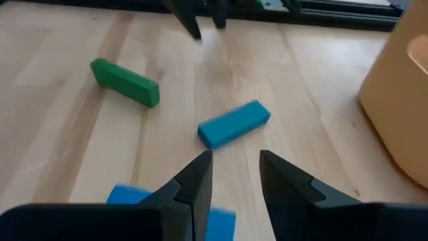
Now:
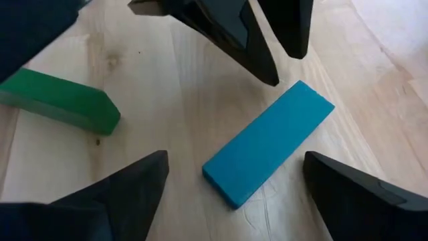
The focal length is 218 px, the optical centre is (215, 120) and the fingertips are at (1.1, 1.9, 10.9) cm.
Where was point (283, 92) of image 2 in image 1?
[246, 102]
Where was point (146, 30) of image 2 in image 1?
[181, 64]
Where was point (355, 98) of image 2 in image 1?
[287, 118]
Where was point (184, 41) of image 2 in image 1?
[200, 72]
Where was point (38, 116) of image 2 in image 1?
[116, 93]
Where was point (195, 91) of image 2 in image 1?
[202, 95]
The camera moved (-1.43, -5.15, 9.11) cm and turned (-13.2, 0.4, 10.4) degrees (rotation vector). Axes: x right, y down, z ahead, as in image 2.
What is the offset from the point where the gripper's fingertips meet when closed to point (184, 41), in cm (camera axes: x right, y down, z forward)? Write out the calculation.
Match in image 1: (200, 72)
Lens distortion: small, but there's too little parallax to triangulate reliably
Depth ≈ 12.2 cm
Right of the camera = (x - centre x) * depth / focal length = (184 - 215) * 12.2 / 218 = -1.7 cm
Down from the camera = (y - centre y) * depth / focal length = (41 - 120) * 12.2 / 218 = -4.4 cm
Offset = (right, down, depth) - fingertips = (-1.7, -4.4, 12.2) - (1.1, 1.9, 10.9) = (-2.8, -6.3, 1.3) cm
Between the fingers? no
